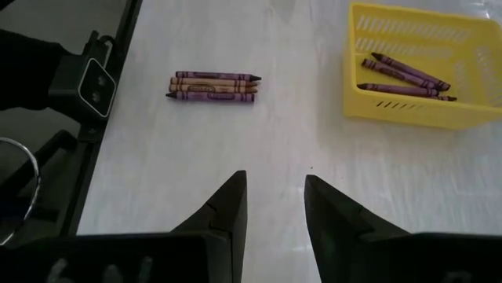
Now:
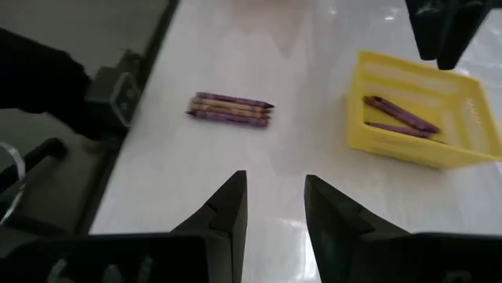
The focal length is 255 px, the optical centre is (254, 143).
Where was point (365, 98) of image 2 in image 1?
[362, 58]
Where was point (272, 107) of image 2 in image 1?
[259, 79]
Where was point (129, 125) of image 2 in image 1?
[106, 115]
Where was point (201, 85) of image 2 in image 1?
[181, 63]
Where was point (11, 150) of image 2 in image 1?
[24, 147]
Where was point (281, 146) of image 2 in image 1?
[272, 121]
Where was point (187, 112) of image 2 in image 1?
[167, 95]
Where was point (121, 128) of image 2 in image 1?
[98, 119]
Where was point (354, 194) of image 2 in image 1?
[353, 166]
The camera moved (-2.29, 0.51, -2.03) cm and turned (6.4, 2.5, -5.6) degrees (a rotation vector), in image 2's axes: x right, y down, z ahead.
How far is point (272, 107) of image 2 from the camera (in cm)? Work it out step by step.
Same point in image 1: (259, 79)
Lens distortion: small
With the camera's turn undone = (259, 79) rotated by (-6.4, -2.5, 5.6) degrees = (253, 109)
Shift in x = 253 − 272 = -19 px
Pixels from centre = 253 − 254 = -1 px
Depth = (focal length × move right − pixels from centre × move ahead) ÷ shift = (255 × (-2.29) − (-1) × (-2.03)) ÷ (-19) = (-583.95 − 2.03) ÷ (-19) = -585.98 ÷ (-19) = 30.8 cm
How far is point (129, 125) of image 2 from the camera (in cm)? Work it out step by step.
Same point in image 1: (106, 115)
Lens distortion: small
With the camera's turn undone = (106, 115) rotated by (-6.4, -2.5, 5.6) degrees = (94, 128)
Shift in x = 94 − 129 = -35 px
Pixels from centre = 94 − 254 = -160 px
Depth = (focal length × move right − pixels from centre × move ahead) ÷ shift = (255 × (-2.29) − (-160) × (-2.03)) ÷ (-35) = (-583.95 − 324.8) ÷ (-35) = -908.75 ÷ (-35) = 26.0 cm
